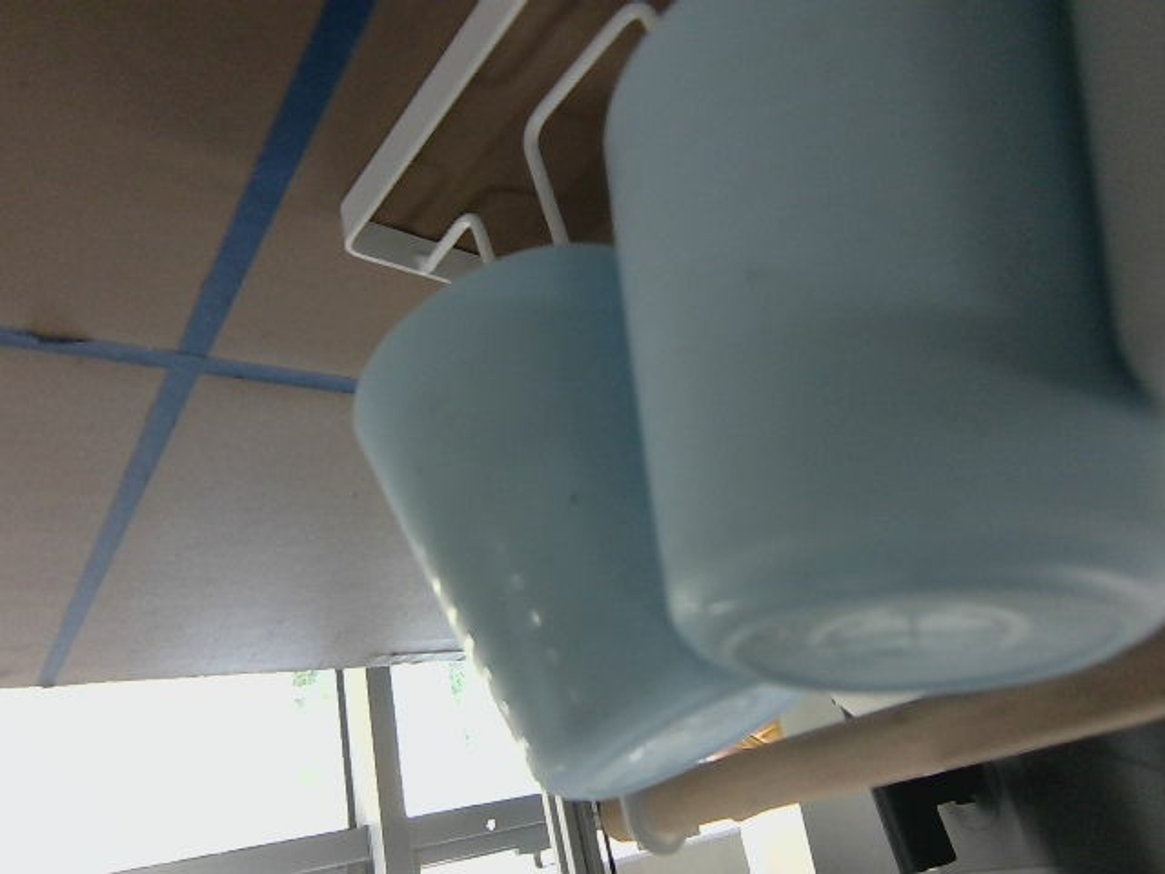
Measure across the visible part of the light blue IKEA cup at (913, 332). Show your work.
Real size ≈ 5.5 cm
Edges: (634, 369), (1104, 308)
Size in pixels = √((1104 − 634)² + (369 − 308)²) = 474 px
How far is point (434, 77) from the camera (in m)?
0.203
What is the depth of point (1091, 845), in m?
0.520
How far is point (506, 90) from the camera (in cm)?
21.2
